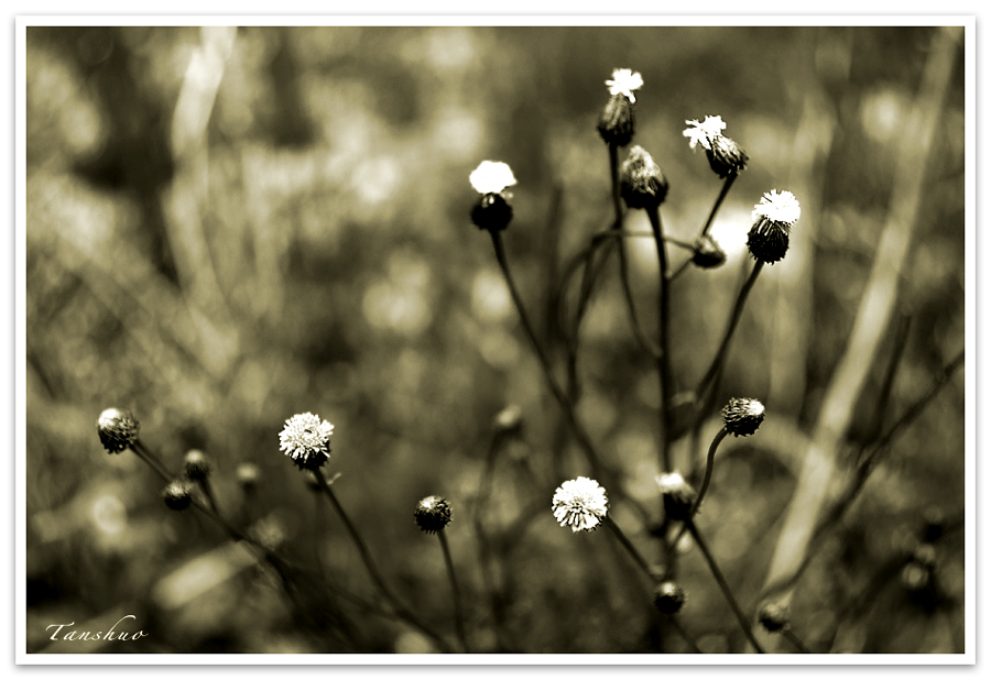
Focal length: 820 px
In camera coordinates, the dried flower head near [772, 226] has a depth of 182mm.
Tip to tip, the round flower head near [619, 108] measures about 18mm.
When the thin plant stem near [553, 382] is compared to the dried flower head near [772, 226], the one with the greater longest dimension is the thin plant stem.
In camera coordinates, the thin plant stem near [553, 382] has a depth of 222mm.
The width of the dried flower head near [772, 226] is 9mm.
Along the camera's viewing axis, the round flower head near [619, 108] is 193mm out.
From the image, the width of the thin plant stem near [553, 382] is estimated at 2mm.
